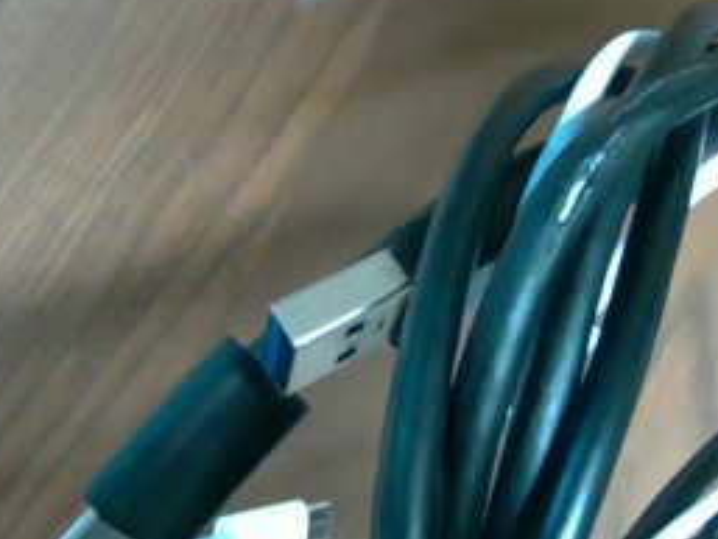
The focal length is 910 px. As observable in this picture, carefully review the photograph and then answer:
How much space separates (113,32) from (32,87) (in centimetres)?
4.8

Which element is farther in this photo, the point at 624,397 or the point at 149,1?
the point at 149,1

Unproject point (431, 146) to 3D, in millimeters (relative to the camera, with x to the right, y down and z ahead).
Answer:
(35, -57, 420)

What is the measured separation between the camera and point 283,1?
1.535 ft

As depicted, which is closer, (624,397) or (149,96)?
(624,397)

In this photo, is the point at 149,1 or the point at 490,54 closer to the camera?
the point at 490,54

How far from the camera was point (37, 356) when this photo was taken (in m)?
0.40

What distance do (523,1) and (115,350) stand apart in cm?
25.6

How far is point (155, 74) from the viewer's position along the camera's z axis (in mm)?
456

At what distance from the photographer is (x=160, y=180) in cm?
42.8

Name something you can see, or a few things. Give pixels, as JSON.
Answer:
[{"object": "tangled cables", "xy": [576, 311]}]

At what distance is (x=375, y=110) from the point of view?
43.2 centimetres

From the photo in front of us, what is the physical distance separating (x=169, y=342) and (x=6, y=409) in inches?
2.75

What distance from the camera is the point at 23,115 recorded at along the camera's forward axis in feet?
1.49

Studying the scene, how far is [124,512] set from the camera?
0.331ft

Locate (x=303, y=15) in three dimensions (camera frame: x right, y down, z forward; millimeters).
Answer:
(-27, -127, 462)

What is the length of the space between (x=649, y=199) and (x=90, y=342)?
344 mm

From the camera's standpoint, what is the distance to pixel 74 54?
467mm
